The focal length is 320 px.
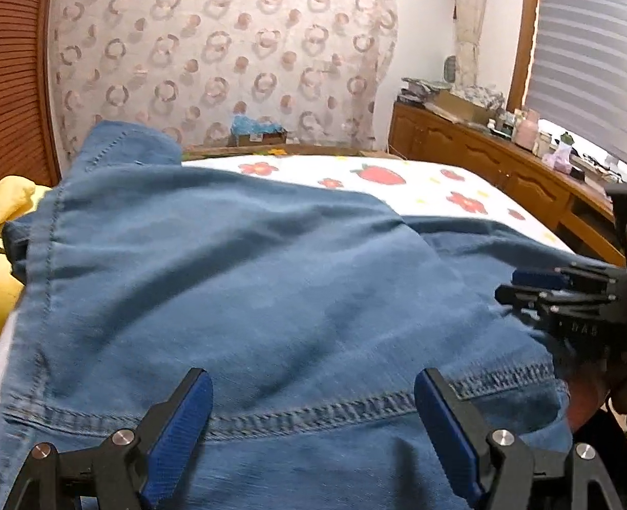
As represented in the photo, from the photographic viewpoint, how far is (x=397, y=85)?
215.8 centimetres

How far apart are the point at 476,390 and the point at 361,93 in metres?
2.363

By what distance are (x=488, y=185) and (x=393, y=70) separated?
203.1 cm

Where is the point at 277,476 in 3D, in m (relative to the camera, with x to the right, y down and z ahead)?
(-0.014, 0.086, 0.101)

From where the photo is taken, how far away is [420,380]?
0.105 meters

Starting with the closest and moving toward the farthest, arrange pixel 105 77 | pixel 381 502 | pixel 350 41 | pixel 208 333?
pixel 381 502, pixel 208 333, pixel 105 77, pixel 350 41

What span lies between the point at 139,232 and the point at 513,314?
0.265 meters

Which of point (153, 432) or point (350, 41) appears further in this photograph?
point (350, 41)

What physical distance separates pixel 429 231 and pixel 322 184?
162 mm

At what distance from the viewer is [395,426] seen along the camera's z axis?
0.406 ft

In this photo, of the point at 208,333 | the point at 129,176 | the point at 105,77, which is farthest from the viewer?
the point at 105,77

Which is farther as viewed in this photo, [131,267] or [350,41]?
[350,41]

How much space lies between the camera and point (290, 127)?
211.1 centimetres

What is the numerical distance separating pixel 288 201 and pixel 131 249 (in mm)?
126

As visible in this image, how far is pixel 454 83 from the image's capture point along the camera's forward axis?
1963mm

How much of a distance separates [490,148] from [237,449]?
1.757 metres

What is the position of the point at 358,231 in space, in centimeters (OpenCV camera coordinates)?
(3.4, -1.8, 24.0)

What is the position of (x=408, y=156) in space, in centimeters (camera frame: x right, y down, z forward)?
(67.7, -73.1, 215.3)

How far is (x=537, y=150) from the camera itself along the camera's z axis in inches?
51.56

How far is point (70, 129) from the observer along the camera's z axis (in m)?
1.556

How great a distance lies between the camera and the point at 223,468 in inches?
3.83

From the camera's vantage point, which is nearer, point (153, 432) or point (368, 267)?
point (153, 432)

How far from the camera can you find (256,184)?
0.779 feet
